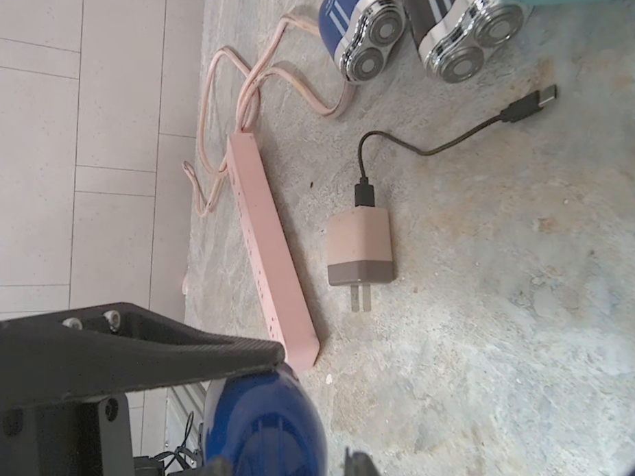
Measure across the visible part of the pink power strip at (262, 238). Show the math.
True size ≈ 22.5 cm
Opposite edges: (230, 134), (304, 371)
Size in pixels = √((304 - 230)² + (371 - 134)²) = 248 px
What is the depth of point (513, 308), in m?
0.217
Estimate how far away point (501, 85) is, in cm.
22.7
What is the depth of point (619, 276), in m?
0.177
